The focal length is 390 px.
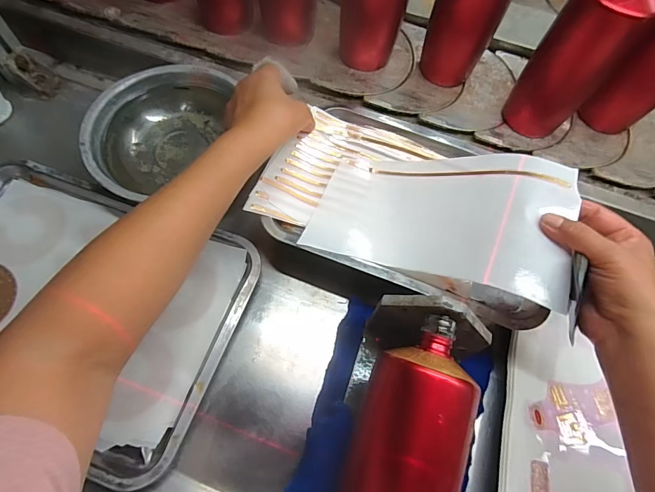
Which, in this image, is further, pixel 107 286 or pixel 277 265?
pixel 277 265

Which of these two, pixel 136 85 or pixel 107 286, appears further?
pixel 136 85

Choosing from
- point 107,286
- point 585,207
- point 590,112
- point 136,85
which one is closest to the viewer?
point 107,286

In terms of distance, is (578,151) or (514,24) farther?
(514,24)

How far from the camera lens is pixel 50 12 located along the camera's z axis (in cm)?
55.0

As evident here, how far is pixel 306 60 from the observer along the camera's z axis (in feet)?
1.830

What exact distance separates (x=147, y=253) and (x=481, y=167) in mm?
319

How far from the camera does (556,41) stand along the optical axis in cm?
44.7

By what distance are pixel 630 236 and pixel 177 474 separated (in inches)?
17.34

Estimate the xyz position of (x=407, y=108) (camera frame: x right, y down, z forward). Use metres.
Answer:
(0.106, -0.181, 0.527)

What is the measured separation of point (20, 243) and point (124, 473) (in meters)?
0.278

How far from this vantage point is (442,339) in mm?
309

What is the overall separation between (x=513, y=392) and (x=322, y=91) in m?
0.425

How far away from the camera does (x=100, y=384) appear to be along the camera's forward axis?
246 millimetres

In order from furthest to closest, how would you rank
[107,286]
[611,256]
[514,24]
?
[514,24]
[611,256]
[107,286]

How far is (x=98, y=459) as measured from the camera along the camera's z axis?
0.343 meters

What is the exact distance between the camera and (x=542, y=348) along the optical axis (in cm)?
41.2

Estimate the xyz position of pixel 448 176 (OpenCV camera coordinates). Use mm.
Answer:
(126, -72, 414)

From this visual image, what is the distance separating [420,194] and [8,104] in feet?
1.780

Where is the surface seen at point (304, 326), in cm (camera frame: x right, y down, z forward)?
(-2.5, 8.8, 42.4)

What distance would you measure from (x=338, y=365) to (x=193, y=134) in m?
0.341

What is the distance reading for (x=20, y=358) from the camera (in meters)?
0.216

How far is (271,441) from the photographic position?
370 mm
